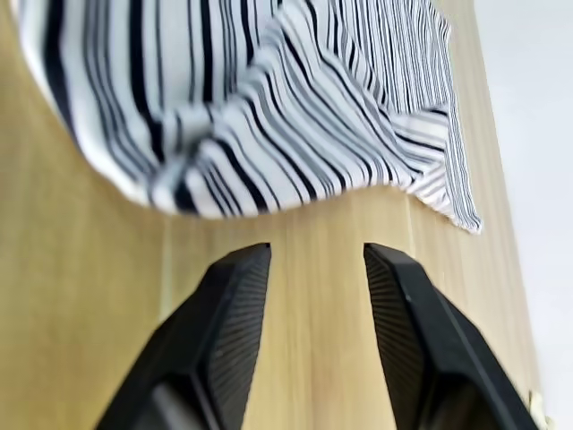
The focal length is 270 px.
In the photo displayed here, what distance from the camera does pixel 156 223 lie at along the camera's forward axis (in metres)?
0.104

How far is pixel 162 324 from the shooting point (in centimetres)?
6.1

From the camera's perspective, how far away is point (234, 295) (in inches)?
2.59

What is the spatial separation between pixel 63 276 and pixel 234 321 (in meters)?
0.061

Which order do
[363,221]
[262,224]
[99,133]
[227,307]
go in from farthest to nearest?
1. [363,221]
2. [262,224]
3. [99,133]
4. [227,307]

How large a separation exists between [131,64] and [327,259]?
13.3 cm

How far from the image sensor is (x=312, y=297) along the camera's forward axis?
156 millimetres

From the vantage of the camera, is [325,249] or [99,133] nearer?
[99,133]

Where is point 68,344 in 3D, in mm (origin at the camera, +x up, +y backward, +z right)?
(-35, -83, -69)

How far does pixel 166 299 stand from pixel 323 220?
0.330 ft

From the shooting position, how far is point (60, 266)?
84 mm

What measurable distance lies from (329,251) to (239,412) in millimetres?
113

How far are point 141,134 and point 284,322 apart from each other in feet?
0.346

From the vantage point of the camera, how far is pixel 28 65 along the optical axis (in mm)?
84

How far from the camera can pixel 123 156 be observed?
0.096 m

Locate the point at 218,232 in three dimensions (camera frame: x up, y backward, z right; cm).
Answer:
(-0.1, -11.9, -3.2)

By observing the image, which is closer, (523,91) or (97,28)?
(97,28)

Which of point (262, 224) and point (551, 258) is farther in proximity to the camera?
point (551, 258)

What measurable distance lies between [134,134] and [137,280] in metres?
0.053

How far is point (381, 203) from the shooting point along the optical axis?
0.738ft

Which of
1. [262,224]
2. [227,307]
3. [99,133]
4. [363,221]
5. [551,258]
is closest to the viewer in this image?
[227,307]

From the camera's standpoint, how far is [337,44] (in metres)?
0.179

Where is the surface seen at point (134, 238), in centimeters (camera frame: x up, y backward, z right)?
(-0.3, -9.9, -5.7)
